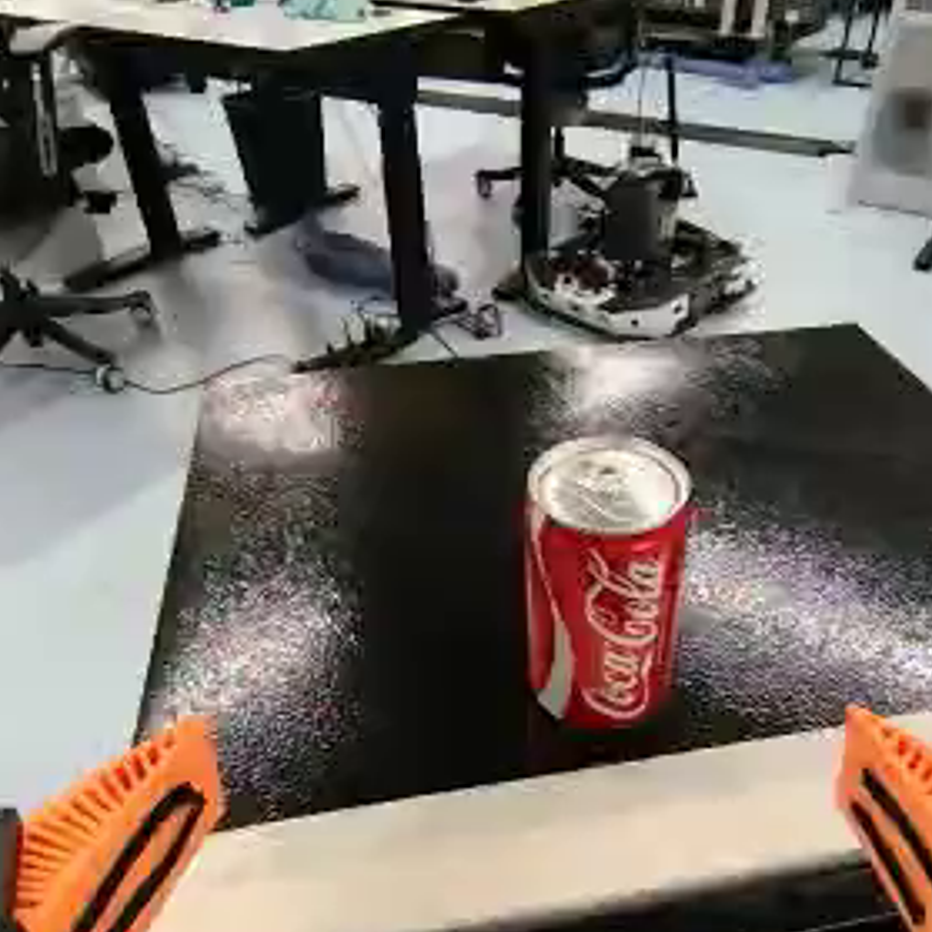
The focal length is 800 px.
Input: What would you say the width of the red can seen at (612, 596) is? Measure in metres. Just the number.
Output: 0.054
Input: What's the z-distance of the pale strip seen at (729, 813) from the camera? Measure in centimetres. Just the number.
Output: 28.6
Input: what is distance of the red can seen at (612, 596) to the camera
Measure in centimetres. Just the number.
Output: 26.6
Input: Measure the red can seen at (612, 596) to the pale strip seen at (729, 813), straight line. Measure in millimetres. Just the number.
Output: 92
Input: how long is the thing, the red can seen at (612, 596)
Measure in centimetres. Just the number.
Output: 11.2
